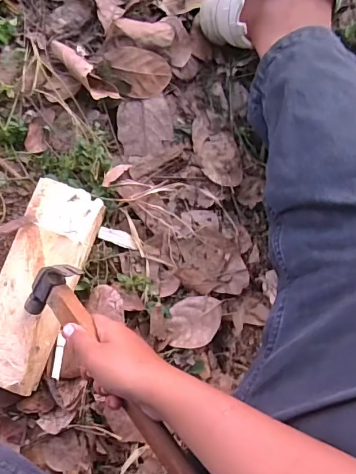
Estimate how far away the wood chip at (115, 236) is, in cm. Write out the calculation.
Edge pixels: (97, 234), (137, 248)
Actual size ~ 5.9 cm
Apparent size = sqrt((137 - 97)**2 + (248 - 234)**2) = 42 px
Focal length ~ 430 px
Distance = focal length * actual size / apparent size = 430 * 5.9 / 42 = 60.4 cm
